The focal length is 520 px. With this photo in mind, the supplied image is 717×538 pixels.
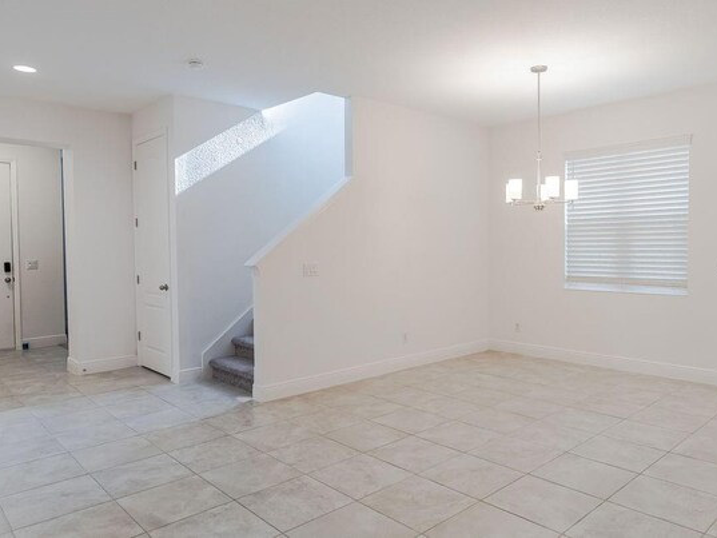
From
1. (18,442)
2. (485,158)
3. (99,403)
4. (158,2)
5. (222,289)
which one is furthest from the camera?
(485,158)

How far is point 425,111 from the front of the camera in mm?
5592

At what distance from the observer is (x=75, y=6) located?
10.1ft

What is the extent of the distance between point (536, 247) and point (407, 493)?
155 inches

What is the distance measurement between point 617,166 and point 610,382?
218 cm

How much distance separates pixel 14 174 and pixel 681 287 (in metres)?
7.81

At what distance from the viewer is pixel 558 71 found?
424cm

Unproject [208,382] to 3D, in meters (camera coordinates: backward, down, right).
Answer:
(-5.04, 1.08, -1.42)

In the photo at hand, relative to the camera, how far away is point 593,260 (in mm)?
5540

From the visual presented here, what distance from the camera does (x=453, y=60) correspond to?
3990 millimetres

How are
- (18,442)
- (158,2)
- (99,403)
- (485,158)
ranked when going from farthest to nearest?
(485,158)
(99,403)
(18,442)
(158,2)

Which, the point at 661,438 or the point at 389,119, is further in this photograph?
the point at 389,119

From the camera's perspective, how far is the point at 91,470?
10.1ft

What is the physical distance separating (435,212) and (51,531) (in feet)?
14.6

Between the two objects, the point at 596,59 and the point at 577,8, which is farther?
the point at 596,59

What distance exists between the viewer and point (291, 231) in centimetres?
457

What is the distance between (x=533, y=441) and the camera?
11.3 feet

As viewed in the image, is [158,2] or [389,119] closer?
[158,2]

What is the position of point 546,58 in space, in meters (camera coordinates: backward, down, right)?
(-3.93, -1.59, 1.42)

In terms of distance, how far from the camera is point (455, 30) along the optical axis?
3.41 metres

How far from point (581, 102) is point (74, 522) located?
530 centimetres

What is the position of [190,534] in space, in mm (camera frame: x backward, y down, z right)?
(-2381, 1194, -755)

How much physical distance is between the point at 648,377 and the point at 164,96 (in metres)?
5.31
